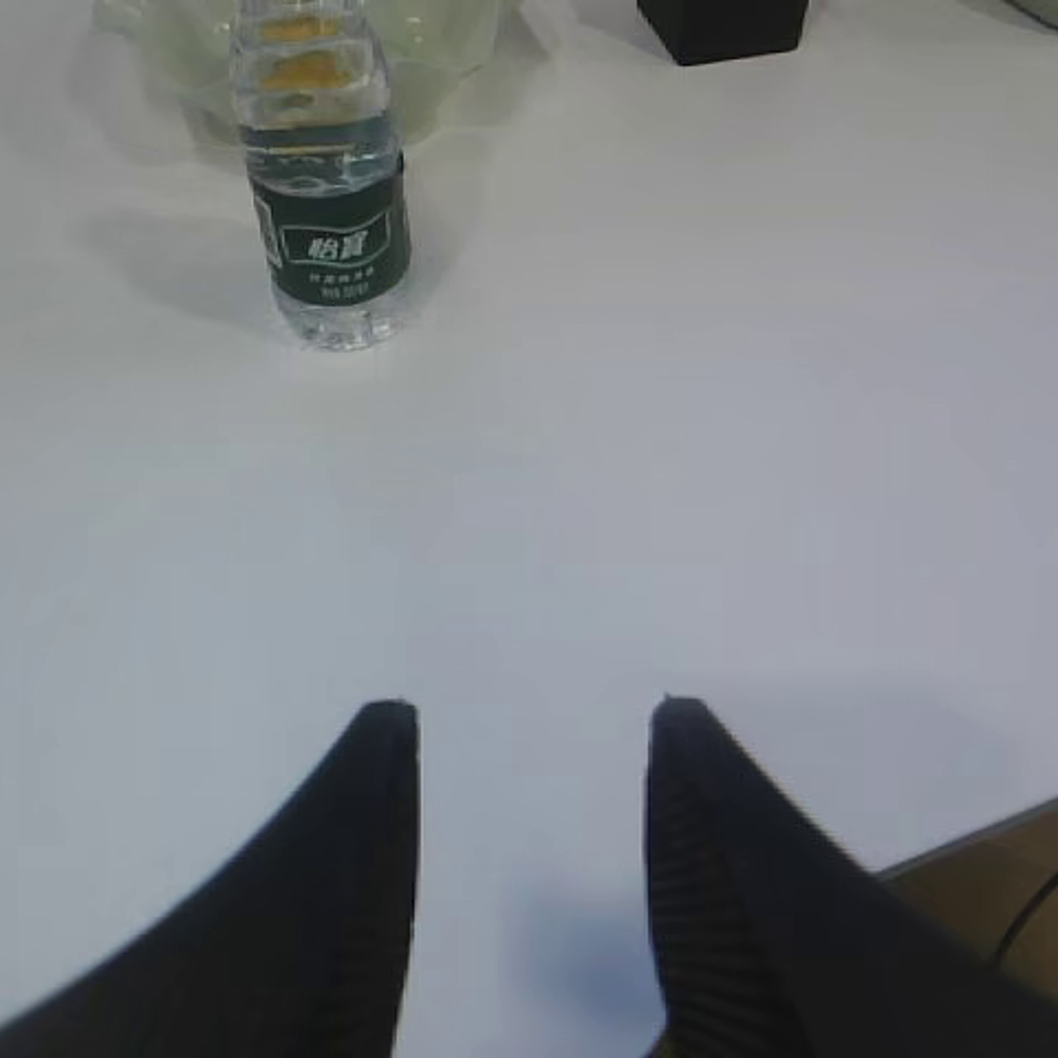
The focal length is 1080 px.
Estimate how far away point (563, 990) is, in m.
0.30
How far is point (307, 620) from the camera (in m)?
0.38
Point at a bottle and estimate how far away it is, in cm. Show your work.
Location: (307, 56)
Opposite edges: (252, 182), (402, 157)
Size in pixels = sqrt((402 - 252)^2 + (182 - 157)^2) = 152 px
Actual size: about 5.7 cm
Depth = focal length * actual size / size in pixels = 1080 * 5.7 / 152 = 40.5 cm
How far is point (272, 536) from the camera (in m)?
0.40
